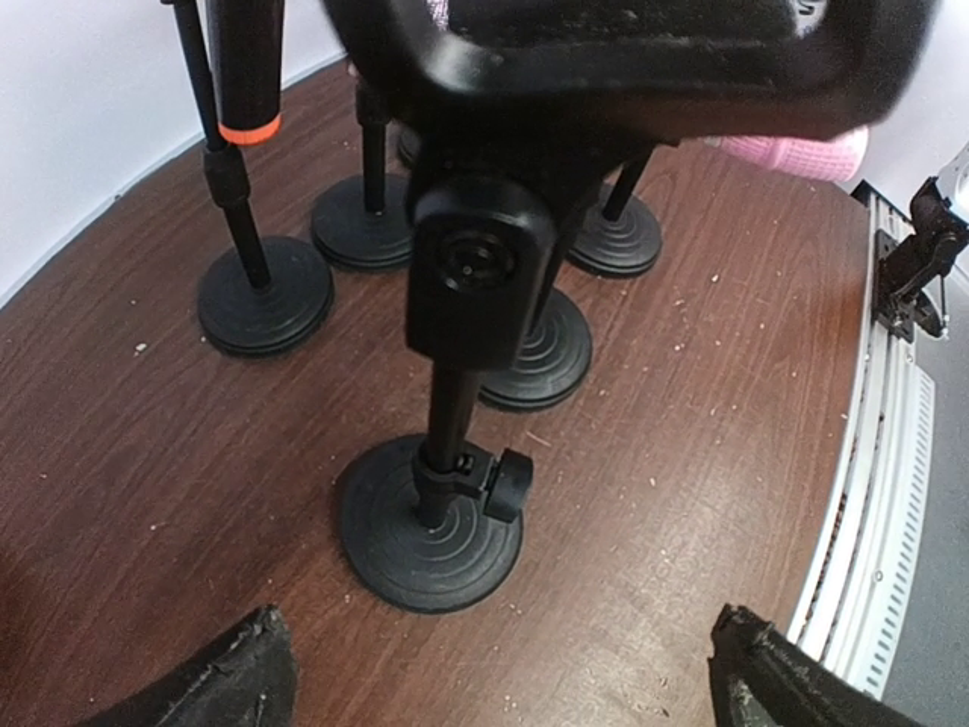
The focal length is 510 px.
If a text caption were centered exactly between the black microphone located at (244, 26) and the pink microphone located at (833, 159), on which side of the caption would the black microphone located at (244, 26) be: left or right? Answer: left
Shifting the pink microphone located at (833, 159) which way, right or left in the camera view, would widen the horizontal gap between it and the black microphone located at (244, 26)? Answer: right
